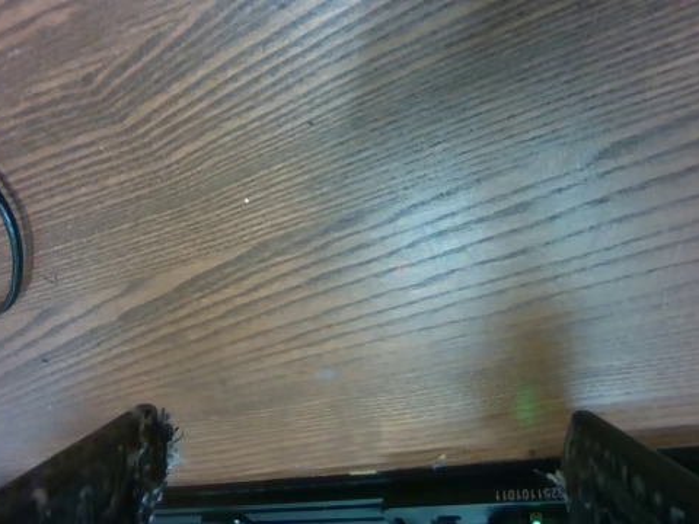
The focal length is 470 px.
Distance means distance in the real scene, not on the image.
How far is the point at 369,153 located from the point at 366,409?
171 mm

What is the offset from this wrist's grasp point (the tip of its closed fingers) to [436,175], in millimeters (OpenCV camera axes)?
(29, -68, 85)

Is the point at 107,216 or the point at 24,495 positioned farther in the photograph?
the point at 107,216

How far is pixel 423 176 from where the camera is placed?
7.16 inches

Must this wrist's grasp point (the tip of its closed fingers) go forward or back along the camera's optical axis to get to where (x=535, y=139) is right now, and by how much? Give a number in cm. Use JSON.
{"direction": "forward", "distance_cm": 6.9}

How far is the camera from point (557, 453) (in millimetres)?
273

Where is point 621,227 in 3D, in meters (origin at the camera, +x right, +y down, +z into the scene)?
(0.106, -0.013, 0.179)

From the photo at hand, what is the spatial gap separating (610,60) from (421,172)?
7.2 cm

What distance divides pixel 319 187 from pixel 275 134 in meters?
0.03

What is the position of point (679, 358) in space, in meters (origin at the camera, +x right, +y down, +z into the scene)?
(0.157, 0.046, 0.215)

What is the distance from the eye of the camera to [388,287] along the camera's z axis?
0.730ft

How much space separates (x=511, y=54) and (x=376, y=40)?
4.4 cm

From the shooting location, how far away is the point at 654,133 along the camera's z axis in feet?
0.51

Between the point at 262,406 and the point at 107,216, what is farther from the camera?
the point at 262,406

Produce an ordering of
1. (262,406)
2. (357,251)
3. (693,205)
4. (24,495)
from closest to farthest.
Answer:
(24,495), (693,205), (357,251), (262,406)

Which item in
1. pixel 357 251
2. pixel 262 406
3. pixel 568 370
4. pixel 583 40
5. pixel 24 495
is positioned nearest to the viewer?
pixel 24 495

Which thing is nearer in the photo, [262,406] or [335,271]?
[335,271]

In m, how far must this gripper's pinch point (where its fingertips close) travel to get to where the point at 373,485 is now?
0.27

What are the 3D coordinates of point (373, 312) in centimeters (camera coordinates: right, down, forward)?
(1.2, 2.5, 23.4)

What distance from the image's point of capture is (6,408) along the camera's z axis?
1.239 feet

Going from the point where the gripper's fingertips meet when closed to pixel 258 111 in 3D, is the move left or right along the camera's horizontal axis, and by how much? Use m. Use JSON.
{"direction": "left", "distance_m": 0.038}

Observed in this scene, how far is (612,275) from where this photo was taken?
194mm

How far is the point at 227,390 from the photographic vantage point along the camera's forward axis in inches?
11.97

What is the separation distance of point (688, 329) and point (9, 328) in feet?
1.24

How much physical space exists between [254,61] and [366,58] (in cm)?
4.0

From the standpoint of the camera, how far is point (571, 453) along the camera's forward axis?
0.09 metres

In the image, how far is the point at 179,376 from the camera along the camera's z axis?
0.30m
